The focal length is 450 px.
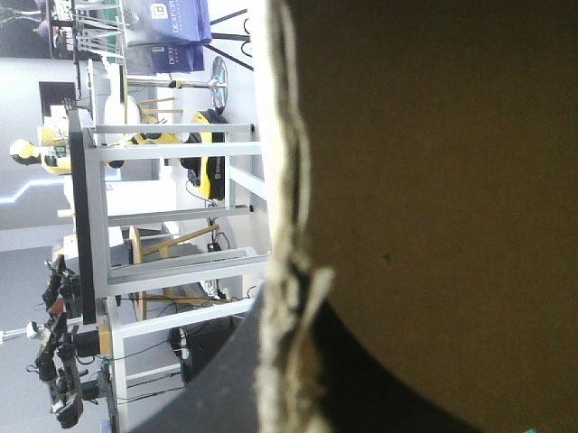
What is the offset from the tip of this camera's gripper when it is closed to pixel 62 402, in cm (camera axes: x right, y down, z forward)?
(-80.0, 71.9, 149.9)

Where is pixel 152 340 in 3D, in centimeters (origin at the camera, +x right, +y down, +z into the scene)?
(-67.6, 74.4, 228.0)

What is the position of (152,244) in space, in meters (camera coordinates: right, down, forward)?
(-0.908, 0.347, 3.052)

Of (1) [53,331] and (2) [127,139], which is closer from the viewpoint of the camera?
(1) [53,331]

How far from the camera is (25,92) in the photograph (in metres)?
4.090

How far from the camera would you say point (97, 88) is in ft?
10.323

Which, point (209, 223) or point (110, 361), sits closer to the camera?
point (110, 361)

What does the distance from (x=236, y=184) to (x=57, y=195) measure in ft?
8.146

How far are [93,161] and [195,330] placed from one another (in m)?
0.843

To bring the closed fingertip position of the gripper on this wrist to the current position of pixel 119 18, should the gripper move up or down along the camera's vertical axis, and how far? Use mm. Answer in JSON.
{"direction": "up", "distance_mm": 711}

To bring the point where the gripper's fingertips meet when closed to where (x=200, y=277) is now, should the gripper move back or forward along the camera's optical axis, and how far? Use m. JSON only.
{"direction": "forward", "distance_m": 1.672}

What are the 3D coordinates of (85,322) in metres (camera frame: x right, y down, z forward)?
(-0.690, 0.444, 1.555)

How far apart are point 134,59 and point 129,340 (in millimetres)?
1142

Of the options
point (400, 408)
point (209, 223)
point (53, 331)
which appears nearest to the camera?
point (400, 408)

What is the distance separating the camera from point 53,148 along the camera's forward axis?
2.232m

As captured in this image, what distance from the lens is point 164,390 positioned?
7.816ft

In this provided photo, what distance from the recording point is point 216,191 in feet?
9.528

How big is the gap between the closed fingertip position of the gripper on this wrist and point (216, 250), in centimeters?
311.2

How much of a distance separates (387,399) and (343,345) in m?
0.018

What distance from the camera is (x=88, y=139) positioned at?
159.0 centimetres

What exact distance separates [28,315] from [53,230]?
119.5cm

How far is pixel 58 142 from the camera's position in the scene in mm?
2138

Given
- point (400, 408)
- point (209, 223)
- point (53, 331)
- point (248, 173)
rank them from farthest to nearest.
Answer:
point (209, 223) > point (248, 173) > point (53, 331) > point (400, 408)

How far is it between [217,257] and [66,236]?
2.357 meters

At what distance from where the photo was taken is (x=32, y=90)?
4106 millimetres

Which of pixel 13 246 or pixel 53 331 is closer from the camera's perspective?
pixel 53 331

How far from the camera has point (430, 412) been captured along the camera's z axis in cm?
6.1
